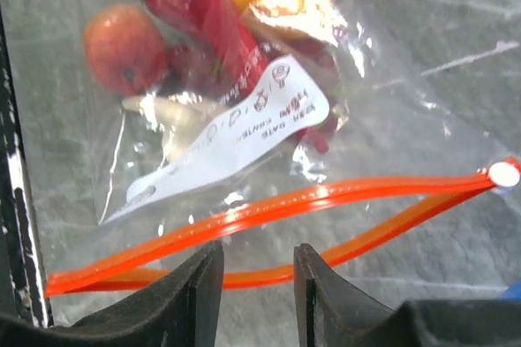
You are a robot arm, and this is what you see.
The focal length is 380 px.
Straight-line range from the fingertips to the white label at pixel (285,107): eight centimetres.
